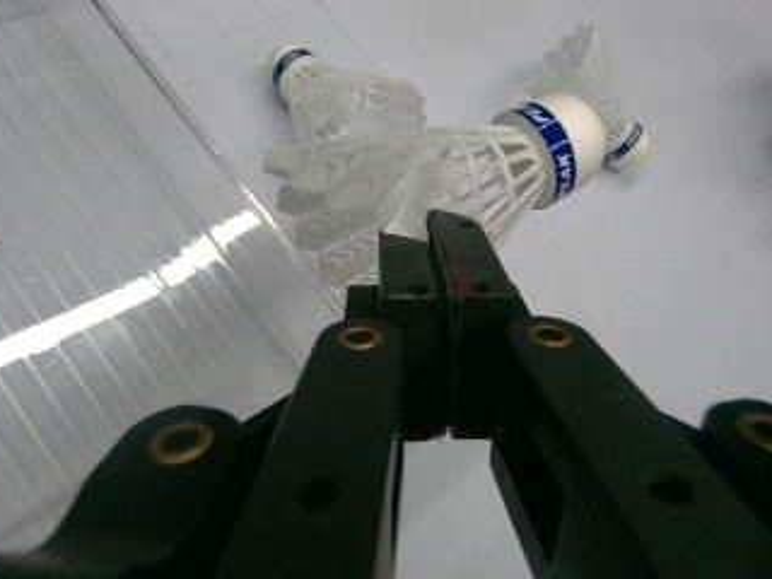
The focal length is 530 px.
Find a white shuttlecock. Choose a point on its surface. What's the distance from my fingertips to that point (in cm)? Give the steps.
Where the fingertips would meet: pixel (422, 267), depth ≈ 10.8 cm
White shuttlecock: pixel (572, 68), depth ≈ 25.5 cm
Ahead = object depth − fingertip depth = 25.5 − 10.8 = 14.7 cm
Right of the fingertips ≈ 8.0 cm
Down from the fingertips ≈ -10.4 cm
Straight-line distance = √(ahead² + right² + down²) = √(14.7² + 8.0² + (-10.4)²) = 19.7 cm
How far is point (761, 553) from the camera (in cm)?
4.6
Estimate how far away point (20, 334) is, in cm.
19.4
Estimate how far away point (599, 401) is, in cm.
6.6
